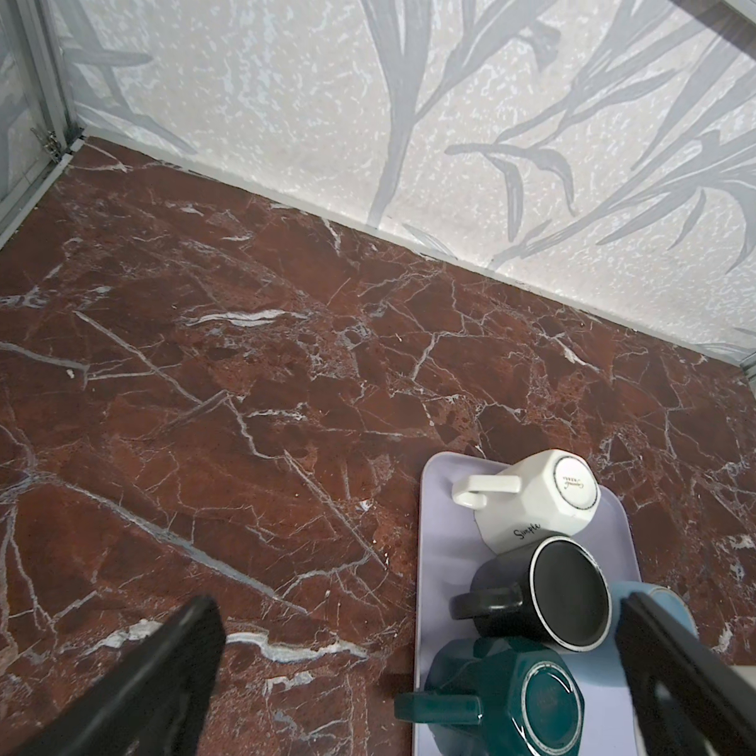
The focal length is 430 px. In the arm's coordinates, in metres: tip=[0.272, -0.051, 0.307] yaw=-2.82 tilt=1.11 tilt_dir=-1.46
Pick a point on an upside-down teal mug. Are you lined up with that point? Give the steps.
Upside-down teal mug: at (524, 707)
Going straight down, the gripper lands at: (262, 672)
Error right in the image ~ 0.152 m
Error up in the image ~ -0.021 m
Image right, in the arm's axes = (cos(yaw), sin(yaw)) = (cos(-2.82), sin(-2.82)) = (-0.949, -0.316)
Image up, in the arm's axes = (-sin(yaw), cos(yaw)) = (0.316, -0.949)
Move = error right * image right + error up * image up = 0.152 * (-0.949, -0.316) + (-0.021) * (0.316, -0.949) = (-0.151, -0.028) m
New position = tip + move = (0.272, -0.051) + (-0.151, -0.028) = (0.121, -0.079) m
Distance to move = sqrt((-0.151)**2 + (-0.028)**2) = 0.154 m
Lined up (within 0.02 m)? 0.154 >= 0.02, so no
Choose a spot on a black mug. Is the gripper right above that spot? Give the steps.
Black mug: at (555, 596)
Going straight down, the gripper lands at: (262, 672)
Error right in the image ~ 0.204 m
Error up in the image ~ 0.044 m
Image right, in the arm's axes = (cos(yaw), sin(yaw)) = (cos(-2.82), sin(-2.82)) = (-0.949, -0.316)
Image up, in the arm's axes = (-sin(yaw), cos(yaw)) = (0.316, -0.949)
Move = error right * image right + error up * image up = 0.204 * (-0.949, -0.316) + 0.044 * (0.316, -0.949) = (-0.180, -0.106) m
New position = tip + move = (0.272, -0.051) + (-0.180, -0.106) = (0.092, -0.157) m
Distance to move = sqrt((-0.180)**2 + (-0.106)**2) = 0.209 m
Lined up (within 0.02 m)? 0.209 >= 0.02, so no
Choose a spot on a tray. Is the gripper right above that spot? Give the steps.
Tray: at (439, 511)
Going straight down, the gripper lands at: (262, 672)
Error right in the image ~ 0.150 m
Error up in the image ~ 0.129 m
Image right, in the arm's axes = (cos(yaw), sin(yaw)) = (cos(-2.82), sin(-2.82)) = (-0.949, -0.316)
Image up, in the arm's axes = (-sin(yaw), cos(yaw)) = (0.316, -0.949)
Move = error right * image right + error up * image up = 0.150 * (-0.949, -0.316) + 0.129 * (0.316, -0.949) = (-0.102, -0.170) m
New position = tip + move = (0.272, -0.051) + (-0.102, -0.170) = (0.170, -0.221) m
Distance to move = sqrt((-0.102)**2 + (-0.170)**2) = 0.198 m
Lined up (within 0.02 m)? 0.198 >= 0.02, so no
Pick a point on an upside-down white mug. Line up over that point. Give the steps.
Upside-down white mug: at (543, 501)
Going straight down, the gripper lands at: (262, 672)
Error right in the image ~ 0.202 m
Error up in the image ~ 0.113 m
Image right, in the arm's axes = (cos(yaw), sin(yaw)) = (cos(-2.82), sin(-2.82)) = (-0.949, -0.316)
Image up, in the arm's axes = (-sin(yaw), cos(yaw)) = (0.316, -0.949)
Move = error right * image right + error up * image up = 0.202 * (-0.949, -0.316) + 0.113 * (0.316, -0.949) = (-0.156, -0.171) m
New position = tip + move = (0.272, -0.051) + (-0.156, -0.171) = (0.116, -0.222) m
Distance to move = sqrt((-0.156)**2 + (-0.171)**2) = 0.231 m
Lined up before moving (within 0.02 m)? 0.231 >= 0.02, so no
